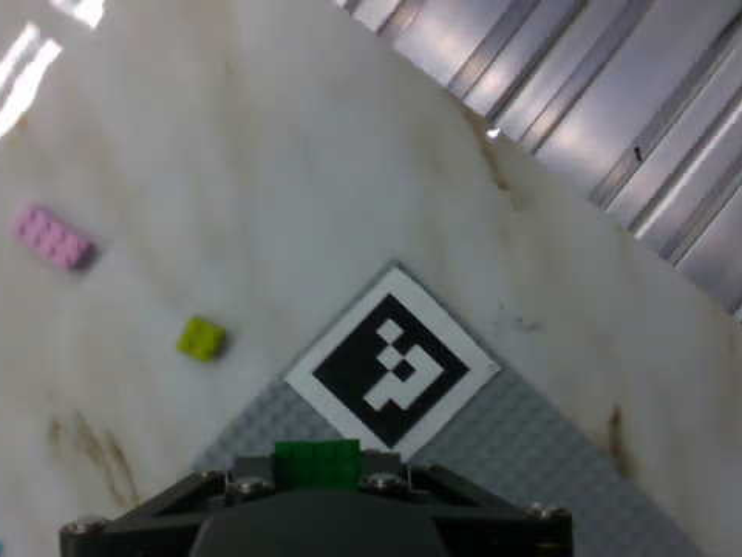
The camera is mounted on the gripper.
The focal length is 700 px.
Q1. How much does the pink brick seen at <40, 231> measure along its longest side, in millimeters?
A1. Approx. 32 mm

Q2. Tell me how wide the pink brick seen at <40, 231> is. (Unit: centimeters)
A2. Approx. 1.7 cm

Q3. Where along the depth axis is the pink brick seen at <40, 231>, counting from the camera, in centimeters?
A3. Approx. 30.2 cm

